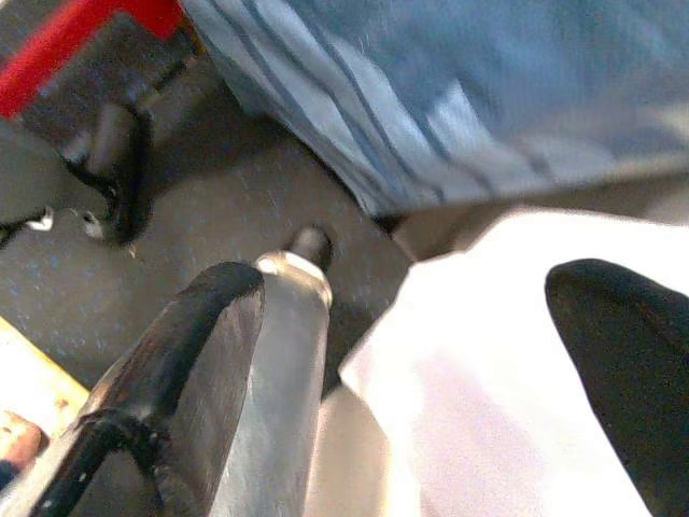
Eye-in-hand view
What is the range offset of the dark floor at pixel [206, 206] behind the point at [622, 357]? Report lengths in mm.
553
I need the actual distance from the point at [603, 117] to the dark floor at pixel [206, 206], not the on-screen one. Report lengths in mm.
542
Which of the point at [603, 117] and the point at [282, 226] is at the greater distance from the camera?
point at [282, 226]
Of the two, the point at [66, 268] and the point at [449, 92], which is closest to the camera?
point at [449, 92]
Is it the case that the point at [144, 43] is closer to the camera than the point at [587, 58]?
No
